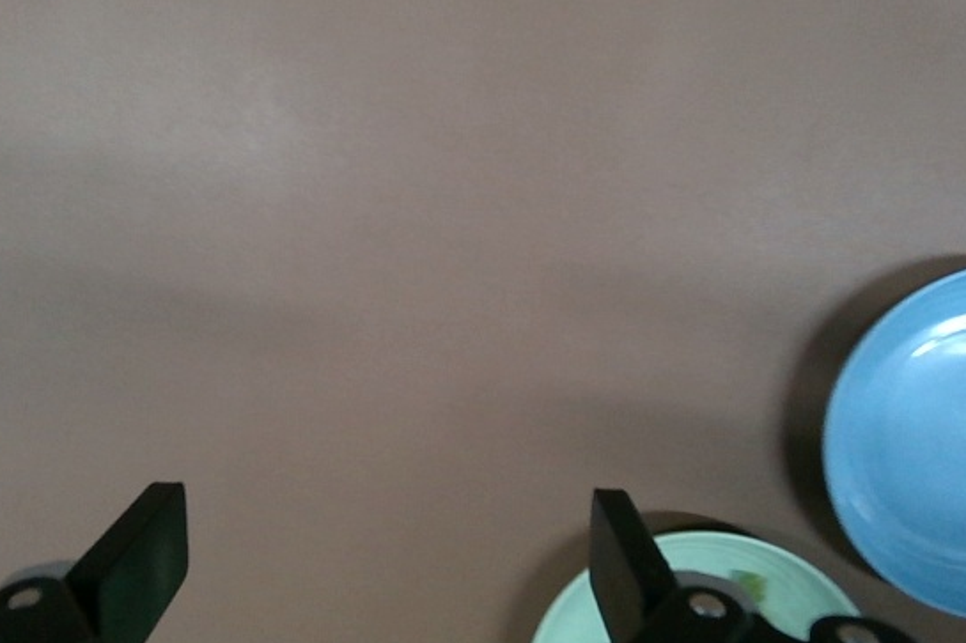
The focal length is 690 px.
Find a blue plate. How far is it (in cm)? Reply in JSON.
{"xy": [910, 422], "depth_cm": 38.3}
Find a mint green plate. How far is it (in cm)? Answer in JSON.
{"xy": [791, 592], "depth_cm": 39.2}
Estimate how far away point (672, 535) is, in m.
0.38
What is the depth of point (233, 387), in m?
0.42
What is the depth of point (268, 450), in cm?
42.0
